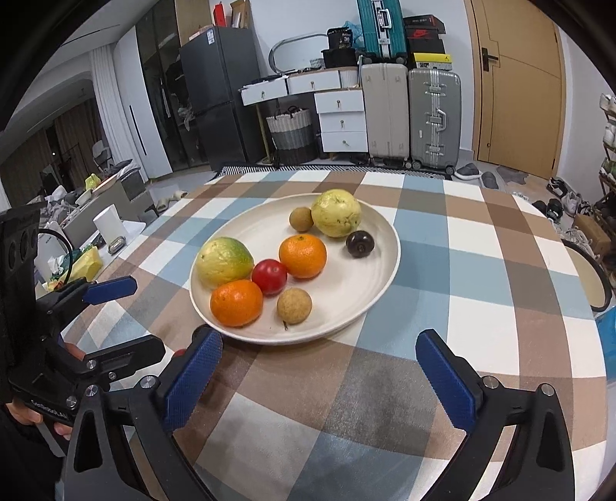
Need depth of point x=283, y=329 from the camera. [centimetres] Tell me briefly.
The estimated depth of point x=283, y=329 from the camera is 16.4 cm.
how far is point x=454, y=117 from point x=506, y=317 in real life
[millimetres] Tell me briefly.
Measured point to point, point x=506, y=317 and point x=454, y=117 are 1466 mm apart.
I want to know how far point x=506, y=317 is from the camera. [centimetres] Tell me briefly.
The depth of point x=506, y=317 is 14.6 cm.
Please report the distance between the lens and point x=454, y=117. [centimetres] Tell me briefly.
The distance between the lens and point x=454, y=117 is 104.6 cm.
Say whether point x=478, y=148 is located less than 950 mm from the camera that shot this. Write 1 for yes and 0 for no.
0
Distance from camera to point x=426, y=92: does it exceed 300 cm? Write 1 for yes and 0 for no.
0
